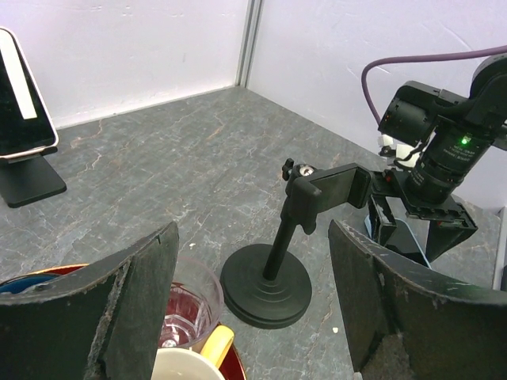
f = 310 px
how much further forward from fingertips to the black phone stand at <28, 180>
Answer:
20.4 cm.
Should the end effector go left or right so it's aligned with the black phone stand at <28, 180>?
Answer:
Left.
